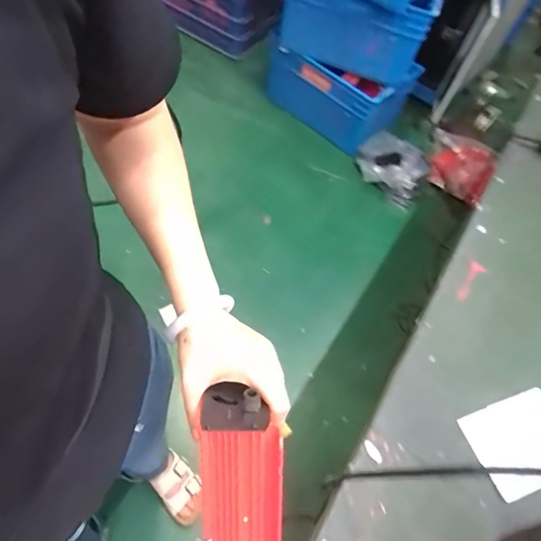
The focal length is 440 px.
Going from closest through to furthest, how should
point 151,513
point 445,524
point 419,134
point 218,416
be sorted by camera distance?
point 218,416, point 445,524, point 151,513, point 419,134

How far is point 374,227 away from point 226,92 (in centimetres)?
89.0

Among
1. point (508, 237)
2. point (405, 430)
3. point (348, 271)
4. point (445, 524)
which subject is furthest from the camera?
point (348, 271)

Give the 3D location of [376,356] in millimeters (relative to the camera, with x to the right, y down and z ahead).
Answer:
(330, 267, 1358)

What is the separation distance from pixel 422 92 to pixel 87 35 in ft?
6.435

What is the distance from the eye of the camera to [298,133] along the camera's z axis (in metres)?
1.808

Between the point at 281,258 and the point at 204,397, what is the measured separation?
1.190 m

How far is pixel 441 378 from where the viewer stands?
2.034ft

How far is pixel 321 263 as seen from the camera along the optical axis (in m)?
1.577

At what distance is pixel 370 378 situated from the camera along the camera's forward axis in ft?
4.337

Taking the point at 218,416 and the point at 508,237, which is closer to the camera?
the point at 218,416

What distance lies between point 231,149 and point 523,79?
54.57 inches

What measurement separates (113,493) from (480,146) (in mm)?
1668

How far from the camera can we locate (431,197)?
1.707 m

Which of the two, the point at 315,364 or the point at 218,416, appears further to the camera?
the point at 315,364

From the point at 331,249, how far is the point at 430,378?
3.339 ft

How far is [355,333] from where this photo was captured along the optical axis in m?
1.419

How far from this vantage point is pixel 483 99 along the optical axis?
207.9 cm

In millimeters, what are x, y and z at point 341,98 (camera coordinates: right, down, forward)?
(273, -660, 1674)

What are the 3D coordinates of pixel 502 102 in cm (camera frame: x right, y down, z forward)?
(109.4, -79.0, 205.8)

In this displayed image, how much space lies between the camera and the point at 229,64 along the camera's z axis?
1.944 m

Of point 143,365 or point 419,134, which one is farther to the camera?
point 419,134

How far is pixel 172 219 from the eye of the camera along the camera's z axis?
0.397m
